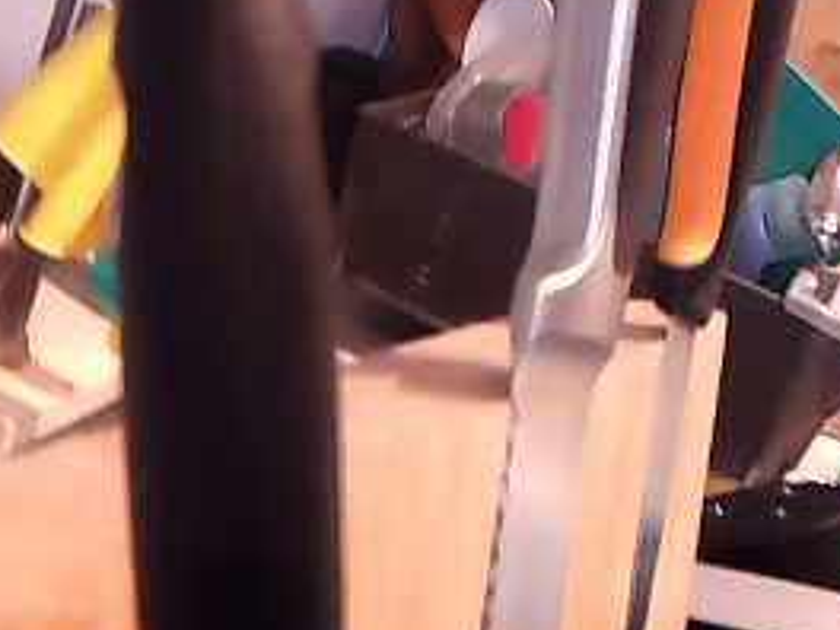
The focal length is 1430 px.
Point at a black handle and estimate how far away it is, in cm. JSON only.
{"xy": [227, 256], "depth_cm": 9.6}
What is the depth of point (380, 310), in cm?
100.7
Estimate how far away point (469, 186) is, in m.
0.92
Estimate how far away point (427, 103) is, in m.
1.07
